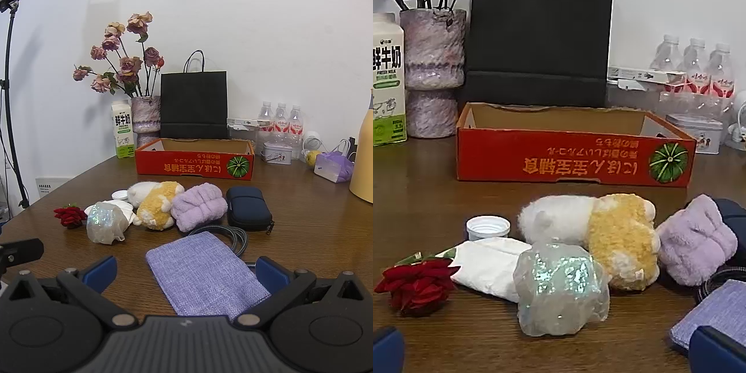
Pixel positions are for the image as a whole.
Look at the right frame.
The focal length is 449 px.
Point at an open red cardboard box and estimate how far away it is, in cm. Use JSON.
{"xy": [572, 162], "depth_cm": 58.8}
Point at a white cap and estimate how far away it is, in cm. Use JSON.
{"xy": [488, 228], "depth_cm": 41.0}
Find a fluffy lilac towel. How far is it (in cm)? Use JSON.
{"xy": [695, 243], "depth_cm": 33.9}
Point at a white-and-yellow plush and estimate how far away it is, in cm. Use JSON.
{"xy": [610, 240], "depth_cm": 33.9}
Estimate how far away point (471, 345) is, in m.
0.28
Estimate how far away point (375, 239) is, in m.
0.41
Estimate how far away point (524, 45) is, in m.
0.76
